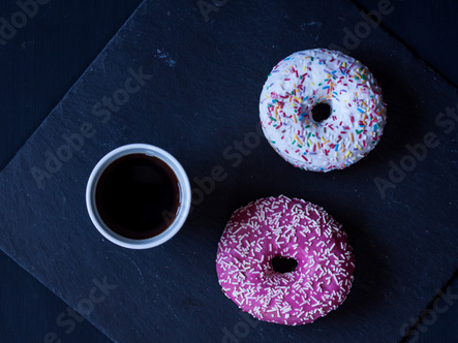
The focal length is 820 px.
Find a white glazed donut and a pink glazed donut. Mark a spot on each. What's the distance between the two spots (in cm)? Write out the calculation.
White glazed donut: at (330, 91), depth ≈ 52.8 cm
Pink glazed donut: at (284, 260), depth ≈ 56.0 cm
Offset in the image plane ≈ 11.6 cm
Depth offset = 56.0 − 52.8 = 3.2 cm
Distance = √(offset in the image plane² + depth offset²) = √(11.6² + 3.2²) = 12.0 cm
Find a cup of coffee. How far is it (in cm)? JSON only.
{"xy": [139, 196], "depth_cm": 51.2}
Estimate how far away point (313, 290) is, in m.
0.533
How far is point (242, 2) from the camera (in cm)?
56.0
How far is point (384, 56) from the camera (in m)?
0.561
